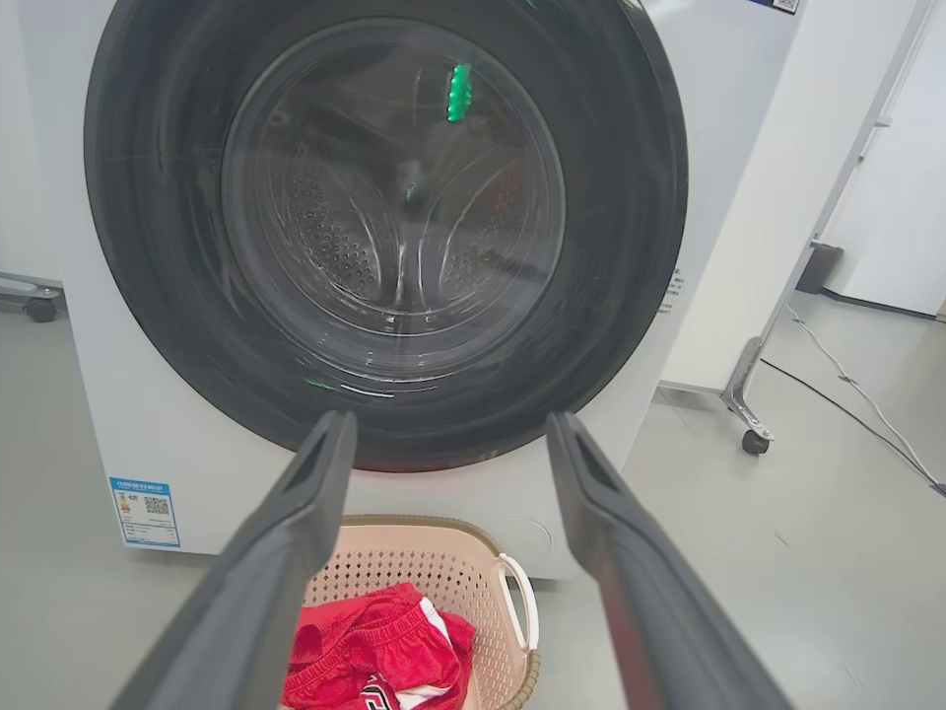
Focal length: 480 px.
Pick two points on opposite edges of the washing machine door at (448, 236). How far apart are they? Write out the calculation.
True size ≈ 46.6 cm
Edge pixels: (100, 236), (681, 236)
Size in the image = 681 - 100 = 581 px
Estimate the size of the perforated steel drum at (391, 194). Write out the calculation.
True size ≈ 29.8 cm
Edge pixels: (296, 45), (491, 348)
Size in the image = √((491 - 296)² + (348 - 45)²) = 360 px
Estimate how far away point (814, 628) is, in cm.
75.6
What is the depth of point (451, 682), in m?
0.428
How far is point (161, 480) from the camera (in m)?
0.522
